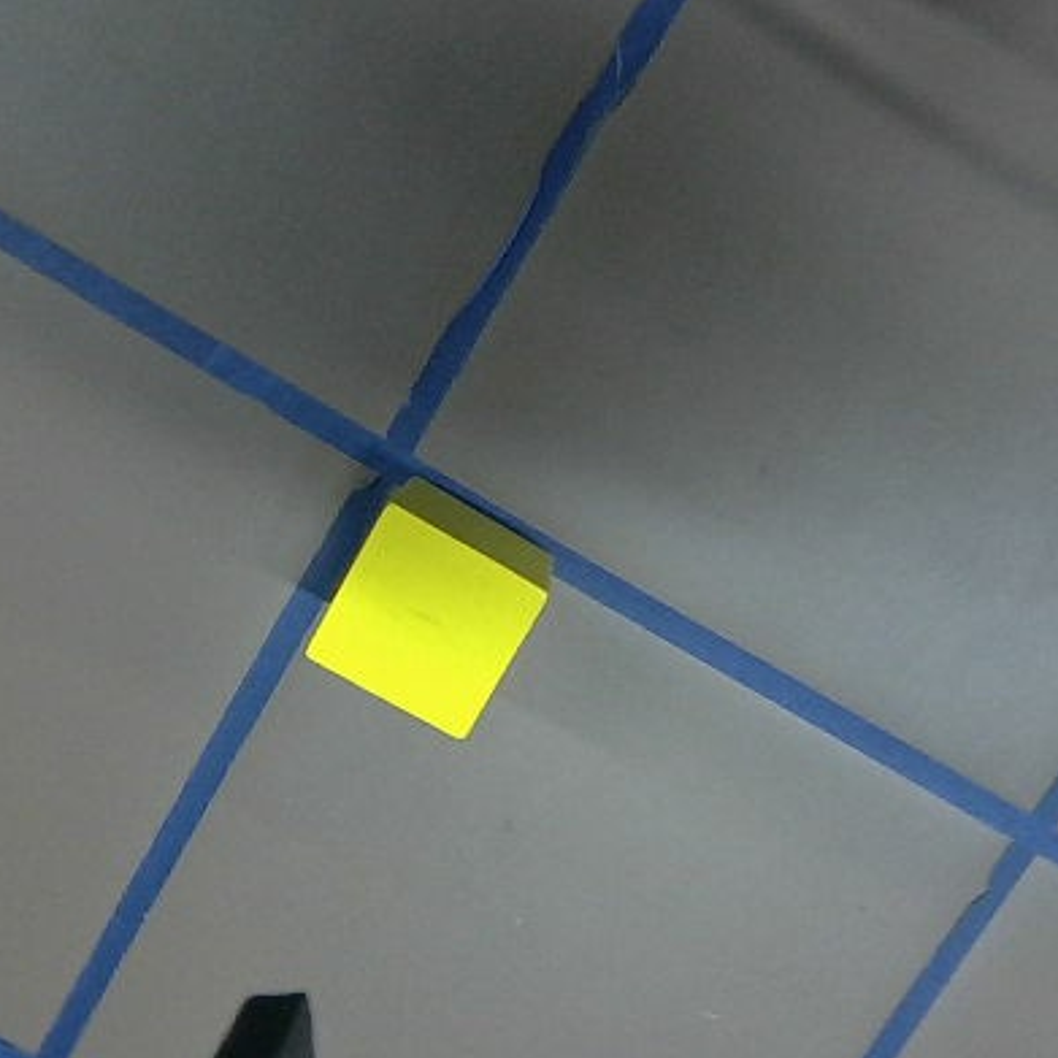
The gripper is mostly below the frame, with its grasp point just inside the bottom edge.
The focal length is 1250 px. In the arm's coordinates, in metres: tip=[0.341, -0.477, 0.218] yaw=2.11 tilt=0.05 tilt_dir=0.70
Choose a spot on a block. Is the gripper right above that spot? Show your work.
Block: pixel (439, 599)
Where the gripper would land: (627, 625)
Offset right in the picture ~ -0.051 m
Offset up in the picture ~ 0.019 m
Picture right, in the arm's axes = (cos(yaw), sin(yaw)) = (cos(2.11), sin(2.11)) = (-0.513, 0.858)
Picture up, in the arm's axes = (-sin(yaw), cos(yaw)) = (-0.858, -0.513)
Move = offset right * picture right + offset up * picture up = -0.051 * (-0.513, 0.858) + 0.019 * (-0.858, -0.513) = (0.010, -0.054) m
New position = tip + move = (0.341, -0.477) + (0.010, -0.054) = (0.351, -0.531) m
Distance to move = sqrt(0.010**2 + (-0.054)**2) = 0.055 m
Lined up (within 0.02 m)? 0.055 >= 0.02, so no
